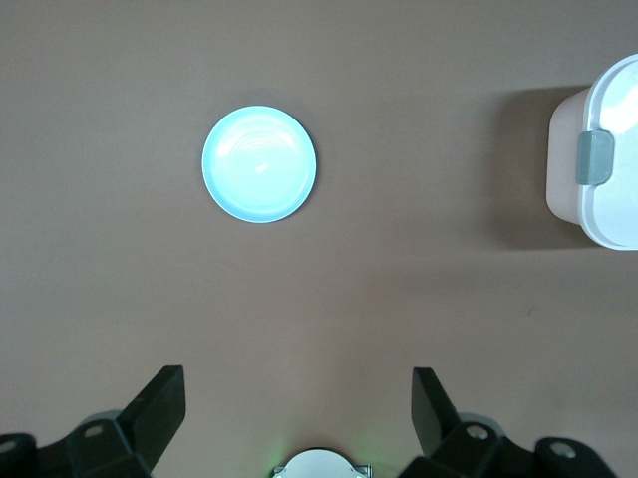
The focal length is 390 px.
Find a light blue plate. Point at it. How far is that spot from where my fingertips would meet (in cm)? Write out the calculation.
Where the fingertips would meet: at (297, 389), depth ≈ 16.4 cm
Light blue plate: at (260, 164), depth ≈ 62.4 cm
Forward = object depth − fingertip depth = 62.4 − 16.4 = 46.0 cm
Right of the fingertips ≈ -8.9 cm
Down from the fingertips ≈ -18.9 cm
Total distance = √(forward² + right² + down²) = √(46.0² + (-8.9)² + (-18.9)²) = 50.5 cm
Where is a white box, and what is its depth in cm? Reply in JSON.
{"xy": [608, 160], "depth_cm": 46.6}
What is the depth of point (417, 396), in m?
0.144
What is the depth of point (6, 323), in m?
0.706
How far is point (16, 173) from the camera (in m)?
0.653
